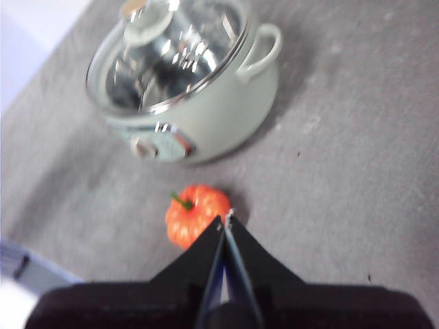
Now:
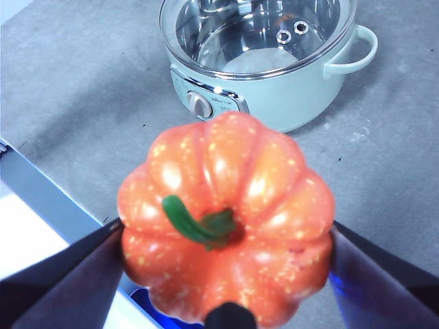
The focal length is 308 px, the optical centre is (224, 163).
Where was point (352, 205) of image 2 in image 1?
[322, 195]
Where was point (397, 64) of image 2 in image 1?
[330, 47]
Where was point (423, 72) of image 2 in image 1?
[357, 46]
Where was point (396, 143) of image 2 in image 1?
[348, 120]
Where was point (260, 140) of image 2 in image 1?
moved
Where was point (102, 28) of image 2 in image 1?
[65, 110]
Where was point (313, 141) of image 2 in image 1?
[269, 145]
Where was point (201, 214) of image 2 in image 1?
moved
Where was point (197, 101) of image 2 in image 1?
[137, 144]
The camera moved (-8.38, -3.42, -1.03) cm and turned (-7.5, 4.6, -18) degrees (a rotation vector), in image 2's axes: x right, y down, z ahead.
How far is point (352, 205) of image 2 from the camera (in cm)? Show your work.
Same point in image 1: (322, 195)
Lens distortion: small
With the camera's turn undone = (322, 195) rotated by (7.5, -4.6, 18) degrees = (287, 179)
Parallax in x = 287 - 352 = -65 px
Pixels from centre = 287 - 224 = 63 px
Depth = (focal length · move right - pixels from centre · move ahead) / parallax = (308 · (-8.38) - 63 · (-1.03)) / (-65) = (-2581.04 - (-64.89)) / (-65) = -2516.15 / (-65) = 38.7 cm
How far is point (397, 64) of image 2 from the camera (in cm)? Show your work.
Same point in image 1: (330, 47)
Lens distortion: small
With the camera's turn undone = (330, 47) rotated by (7.5, -4.6, 18) degrees = (345, 40)
Parallax in x = 345 - 397 = -52 px
Pixels from centre = 345 - 224 = 121 px
Depth = (focal length · move right - pixels from centre · move ahead) / parallax = (308 · (-8.38) - 121 · (-1.03)) / (-52) = (-2581.04 - (-124.63)) / (-52) = -2456.41 / (-52) = 47.2 cm
